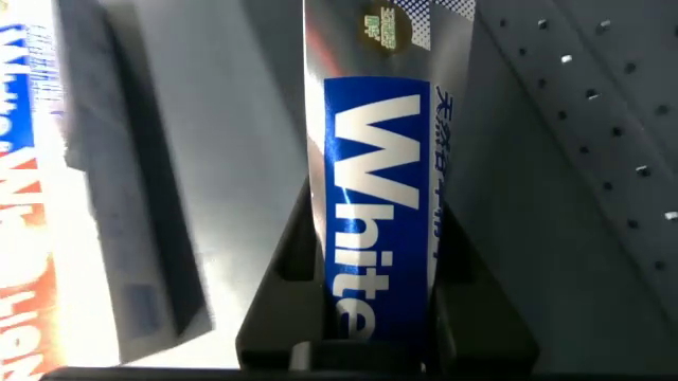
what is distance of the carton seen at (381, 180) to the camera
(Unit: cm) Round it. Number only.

8

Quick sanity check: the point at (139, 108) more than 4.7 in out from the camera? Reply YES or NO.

YES.

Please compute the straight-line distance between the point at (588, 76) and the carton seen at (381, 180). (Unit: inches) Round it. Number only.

8

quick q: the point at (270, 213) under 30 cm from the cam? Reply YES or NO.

YES.

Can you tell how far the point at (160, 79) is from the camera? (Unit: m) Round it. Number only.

0.23

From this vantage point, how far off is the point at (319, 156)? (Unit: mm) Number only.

77

